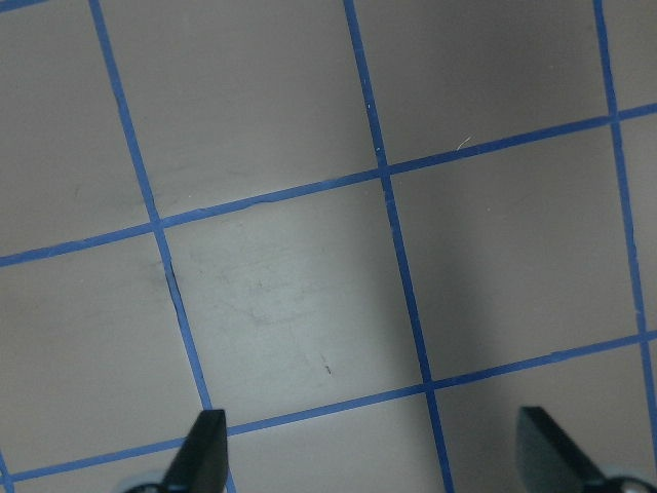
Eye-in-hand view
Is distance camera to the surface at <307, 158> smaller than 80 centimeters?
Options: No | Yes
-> Yes
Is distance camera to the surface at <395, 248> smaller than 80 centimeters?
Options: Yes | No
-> Yes
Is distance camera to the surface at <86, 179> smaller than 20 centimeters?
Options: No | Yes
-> No
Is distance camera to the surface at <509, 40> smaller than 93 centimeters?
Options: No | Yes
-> Yes
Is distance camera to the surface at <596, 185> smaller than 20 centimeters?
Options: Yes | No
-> No
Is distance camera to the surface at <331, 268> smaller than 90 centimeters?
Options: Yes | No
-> Yes
